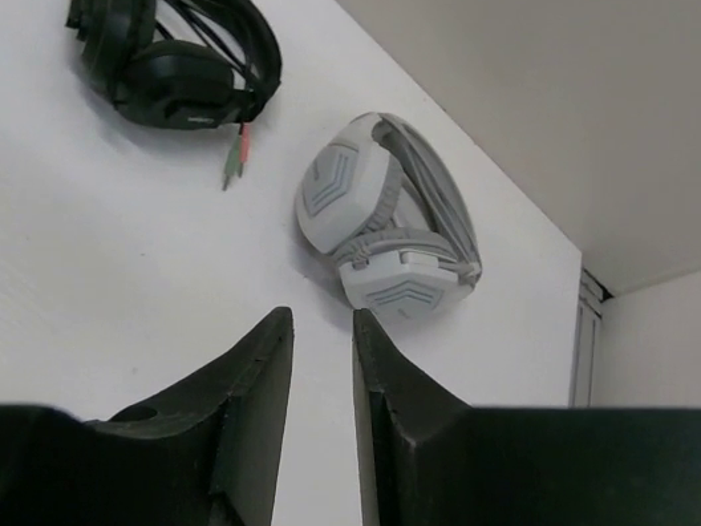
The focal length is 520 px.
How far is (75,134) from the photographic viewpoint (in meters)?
0.37

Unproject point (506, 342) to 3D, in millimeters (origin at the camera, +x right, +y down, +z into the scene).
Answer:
(172, 87, 580)

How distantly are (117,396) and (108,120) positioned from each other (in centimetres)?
20.5

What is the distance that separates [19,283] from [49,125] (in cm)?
11.9

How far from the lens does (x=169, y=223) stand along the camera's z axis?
1.266 feet

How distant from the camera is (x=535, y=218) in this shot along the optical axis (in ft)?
2.36

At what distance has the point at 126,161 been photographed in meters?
0.38

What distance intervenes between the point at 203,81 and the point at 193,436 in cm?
35.9

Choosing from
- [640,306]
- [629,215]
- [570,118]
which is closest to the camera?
[570,118]

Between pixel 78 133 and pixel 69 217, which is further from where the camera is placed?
pixel 78 133

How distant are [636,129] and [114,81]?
0.56 meters

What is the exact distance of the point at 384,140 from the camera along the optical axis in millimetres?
499

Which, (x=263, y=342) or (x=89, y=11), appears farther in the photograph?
(x=89, y=11)

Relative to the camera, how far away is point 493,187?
0.68 metres

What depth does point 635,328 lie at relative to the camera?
73.2cm

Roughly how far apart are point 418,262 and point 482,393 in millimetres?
205

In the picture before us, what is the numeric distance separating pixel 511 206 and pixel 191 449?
68.2 centimetres

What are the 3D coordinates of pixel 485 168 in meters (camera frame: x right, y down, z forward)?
(0.177, -0.125, 0.687)

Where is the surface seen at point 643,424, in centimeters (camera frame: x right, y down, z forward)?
(1.9, 1.0, 3.3)

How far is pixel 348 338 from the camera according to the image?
0.45 metres

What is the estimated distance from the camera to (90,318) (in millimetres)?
329

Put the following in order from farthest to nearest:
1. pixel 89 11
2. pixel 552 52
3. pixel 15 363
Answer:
pixel 552 52
pixel 89 11
pixel 15 363

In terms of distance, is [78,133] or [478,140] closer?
[78,133]
